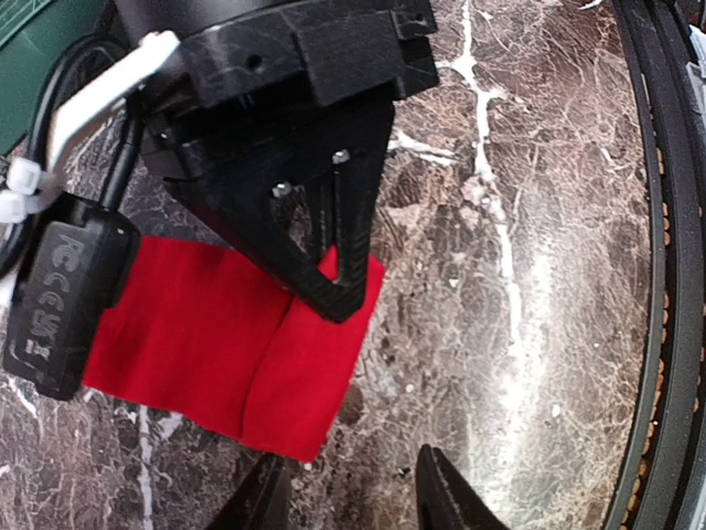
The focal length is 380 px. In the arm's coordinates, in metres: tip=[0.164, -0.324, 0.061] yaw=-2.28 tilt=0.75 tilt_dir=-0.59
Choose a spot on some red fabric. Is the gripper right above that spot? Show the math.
Red fabric: at (204, 341)
Where the gripper would land: (366, 439)
Gap right in the picture: about -0.070 m
Gap up in the picture: about 0.040 m
Picture right, in the arm's axes = (cos(yaw), sin(yaw)) = (cos(-2.28), sin(-2.28)) = (-0.651, -0.759)
Picture up, in the arm's axes = (-sin(yaw), cos(yaw)) = (0.759, -0.651)
Move = gap right * picture right + gap up * picture up = -0.070 * (-0.651, -0.759) + 0.040 * (0.759, -0.651) = (0.076, 0.027) m
New position = tip + move = (0.164, -0.324) + (0.076, 0.027) = (0.240, -0.297) m
Length of the move = sqrt(0.076^2 + 0.027^2) = 0.081 m
Lined up (within 0.02 m)? 0.081 >= 0.02, so no
